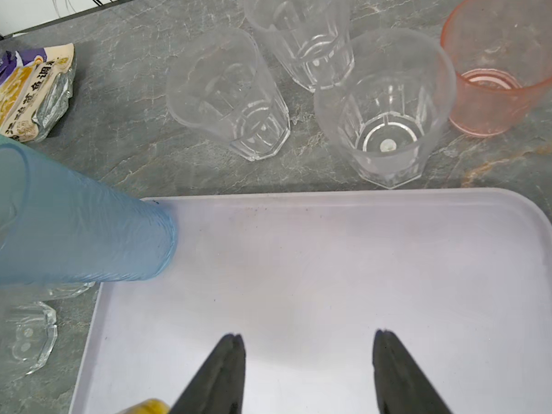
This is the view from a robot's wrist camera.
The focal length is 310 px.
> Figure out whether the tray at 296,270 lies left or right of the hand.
I'd say left.
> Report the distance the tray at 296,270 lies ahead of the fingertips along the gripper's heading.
13.4cm ahead.
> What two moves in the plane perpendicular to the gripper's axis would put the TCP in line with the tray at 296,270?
Move the gripper 1.1cm to the left and 9.5cm down.
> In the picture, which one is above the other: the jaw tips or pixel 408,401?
The jaw tips appear above pixel 408,401 in the picture.
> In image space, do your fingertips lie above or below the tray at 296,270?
The fingertips appear below the tray at 296,270 in the shot.
